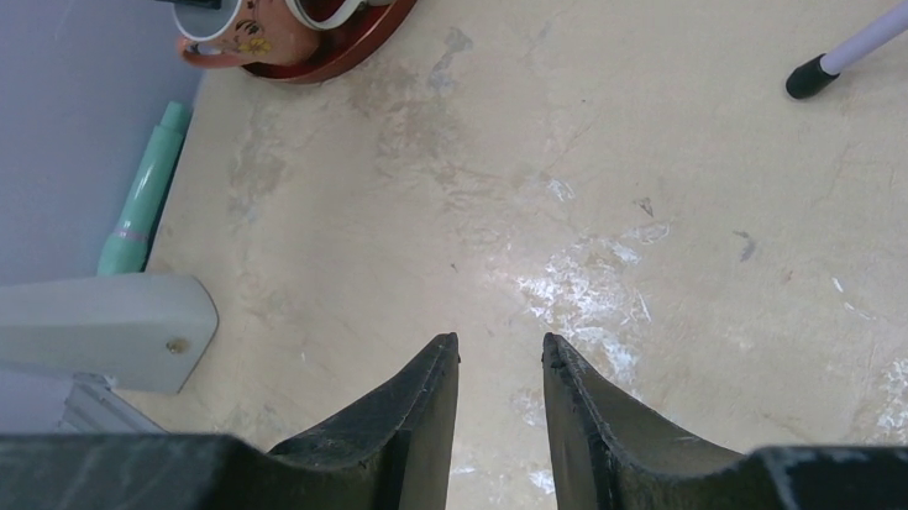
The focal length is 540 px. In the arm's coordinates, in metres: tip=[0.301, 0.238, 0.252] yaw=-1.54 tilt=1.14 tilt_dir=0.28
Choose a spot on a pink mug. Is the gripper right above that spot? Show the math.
Pink mug: at (253, 32)
Where the gripper would land: (663, 404)
Offset right in the picture: about -0.290 m
Offset up in the picture: about 0.306 m
Picture right, in the arm's axes = (cos(yaw), sin(yaw)) = (cos(-1.54), sin(-1.54)) = (0.031, -1.000)
Picture up, in the arm's axes = (-sin(yaw), cos(yaw)) = (1.000, 0.031)
Move = offset right * picture right + offset up * picture up = -0.290 * (0.031, -1.000) + 0.306 * (1.000, 0.031) = (0.297, 0.299) m
Target = tip + move = (0.301, 0.238) + (0.297, 0.299) = (0.598, 0.537) m
Length of the move = sqrt(0.297^2 + 0.299^2) = 0.421 m
Lined up (within 0.02 m)? 0.421 >= 0.02, so no
